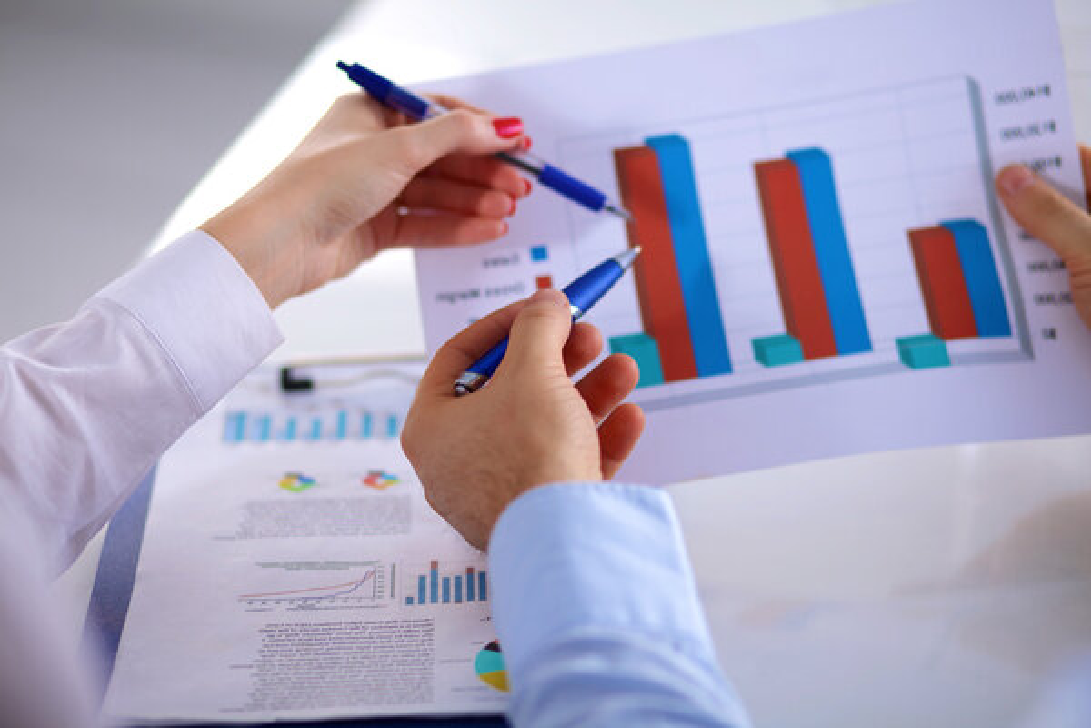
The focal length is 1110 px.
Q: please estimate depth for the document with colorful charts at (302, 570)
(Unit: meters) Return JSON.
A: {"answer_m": 0.591}
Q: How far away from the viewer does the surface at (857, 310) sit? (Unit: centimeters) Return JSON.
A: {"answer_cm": 66.8}
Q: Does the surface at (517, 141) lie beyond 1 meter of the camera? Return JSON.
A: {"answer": false}
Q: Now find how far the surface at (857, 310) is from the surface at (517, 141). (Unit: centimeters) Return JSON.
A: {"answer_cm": 23.0}
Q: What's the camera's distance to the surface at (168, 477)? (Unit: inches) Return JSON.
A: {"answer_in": 25.5}
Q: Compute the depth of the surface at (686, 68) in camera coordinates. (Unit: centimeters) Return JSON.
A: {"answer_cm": 70.0}
